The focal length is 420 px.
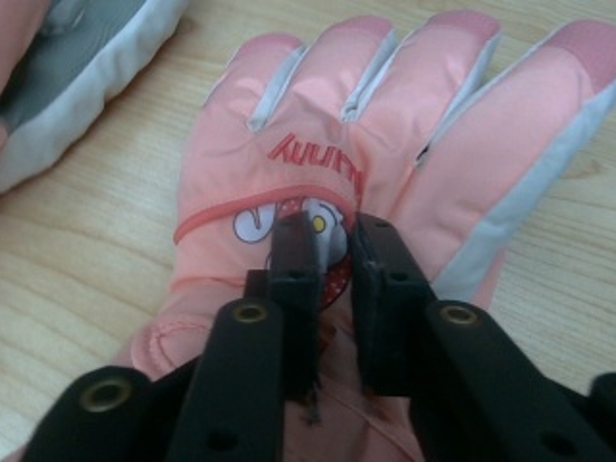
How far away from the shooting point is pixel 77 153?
144mm

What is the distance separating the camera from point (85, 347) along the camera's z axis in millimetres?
120

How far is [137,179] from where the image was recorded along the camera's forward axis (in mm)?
142

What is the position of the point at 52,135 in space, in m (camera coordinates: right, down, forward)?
(-0.083, -0.031, 0.131)

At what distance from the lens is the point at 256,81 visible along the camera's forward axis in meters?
0.121

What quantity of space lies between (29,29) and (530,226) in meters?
0.172

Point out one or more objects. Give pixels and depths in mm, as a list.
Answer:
- pink glove (382, 145): 114 mm

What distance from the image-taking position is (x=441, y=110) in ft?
0.380

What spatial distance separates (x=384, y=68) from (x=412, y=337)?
85mm

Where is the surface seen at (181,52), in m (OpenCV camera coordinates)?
(-0.051, -0.072, 0.166)

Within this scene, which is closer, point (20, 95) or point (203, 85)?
point (20, 95)

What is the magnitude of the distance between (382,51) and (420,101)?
2.3cm

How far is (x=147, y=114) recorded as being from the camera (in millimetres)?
153

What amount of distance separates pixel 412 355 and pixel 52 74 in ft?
0.435

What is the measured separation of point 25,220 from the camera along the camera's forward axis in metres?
0.133

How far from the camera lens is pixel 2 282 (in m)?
0.125

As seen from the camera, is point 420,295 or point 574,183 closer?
point 420,295

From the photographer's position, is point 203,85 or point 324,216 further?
point 203,85
